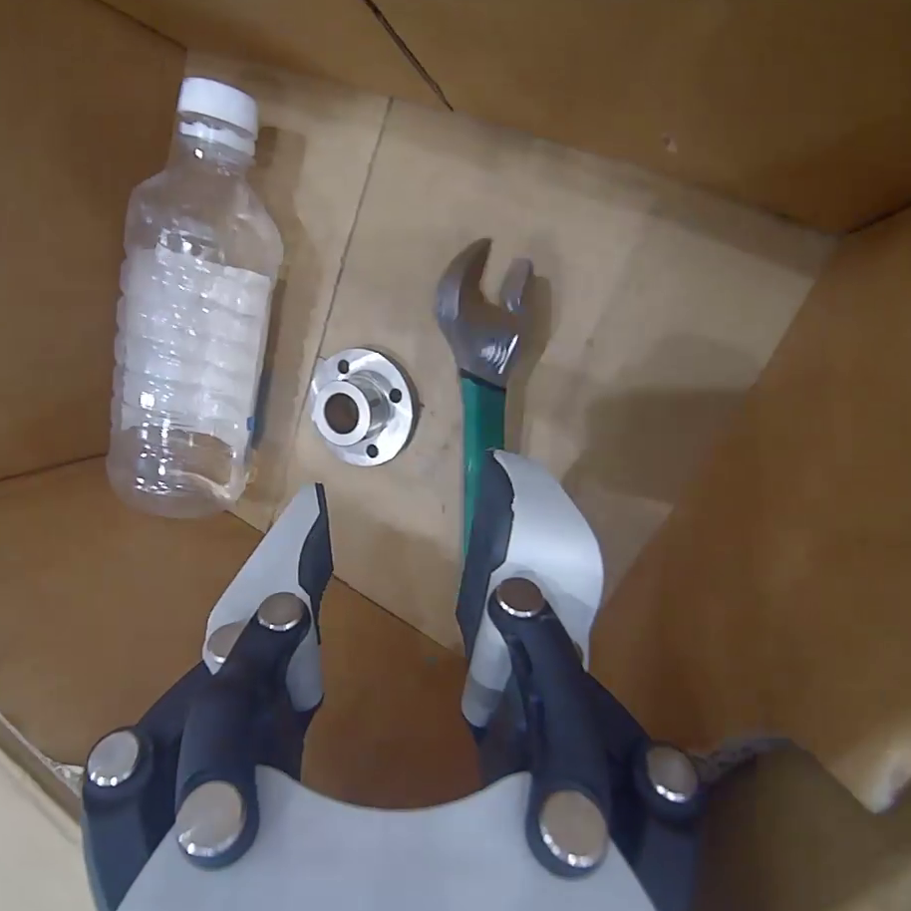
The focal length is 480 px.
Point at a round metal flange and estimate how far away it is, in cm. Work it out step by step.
Pixel: (366, 405)
Opposite edges: (341, 352), (387, 462)
Size in pixels = √((387 - 341)² + (462 - 352)²) = 119 px
Physical size ≈ 5.6 cm
Distance from the camera = focal length · physical size / size in pixels = 480 · 5.6 / 119 = 22.6 cm
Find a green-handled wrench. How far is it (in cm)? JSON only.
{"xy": [481, 384], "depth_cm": 17.9}
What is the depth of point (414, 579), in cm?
24.7
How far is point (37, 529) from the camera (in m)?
0.218
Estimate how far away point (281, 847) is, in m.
0.058
